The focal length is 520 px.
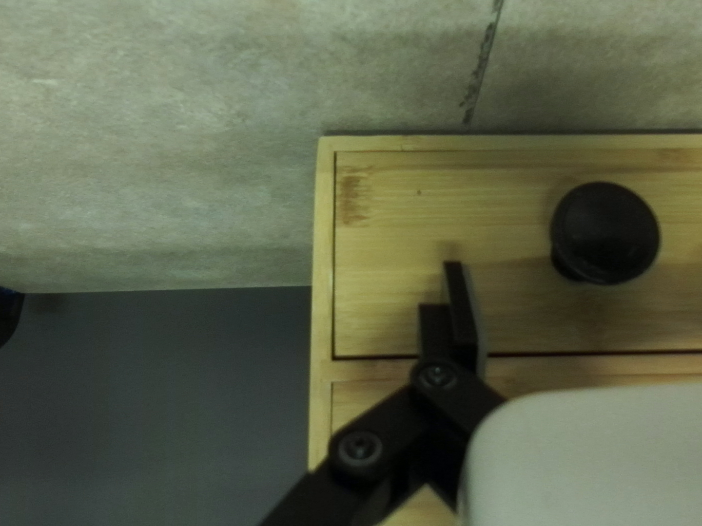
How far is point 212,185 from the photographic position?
0.228 m

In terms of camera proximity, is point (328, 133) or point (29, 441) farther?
point (29, 441)

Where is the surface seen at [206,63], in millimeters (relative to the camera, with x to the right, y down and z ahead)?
(-40, -56, 150)

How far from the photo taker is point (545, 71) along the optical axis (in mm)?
148

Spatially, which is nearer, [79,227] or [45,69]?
[45,69]

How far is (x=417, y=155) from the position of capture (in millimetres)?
172

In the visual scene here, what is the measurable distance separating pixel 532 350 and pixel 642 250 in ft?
0.142

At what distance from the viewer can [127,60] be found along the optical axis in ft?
0.494

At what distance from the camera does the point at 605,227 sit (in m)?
0.151

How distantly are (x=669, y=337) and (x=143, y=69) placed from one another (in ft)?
0.567

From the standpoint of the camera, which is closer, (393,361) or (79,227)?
(393,361)

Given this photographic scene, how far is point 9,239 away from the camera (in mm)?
298

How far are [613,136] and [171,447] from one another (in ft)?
1.211

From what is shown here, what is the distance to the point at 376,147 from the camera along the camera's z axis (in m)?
0.174

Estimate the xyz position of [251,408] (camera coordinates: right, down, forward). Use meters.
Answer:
(-0.074, 0.111, 0.403)

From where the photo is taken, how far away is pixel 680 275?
153 millimetres

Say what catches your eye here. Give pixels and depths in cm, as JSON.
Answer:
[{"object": "round black knob", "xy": [604, 232], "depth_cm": 15.0}]

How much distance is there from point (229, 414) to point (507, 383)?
29.9 cm
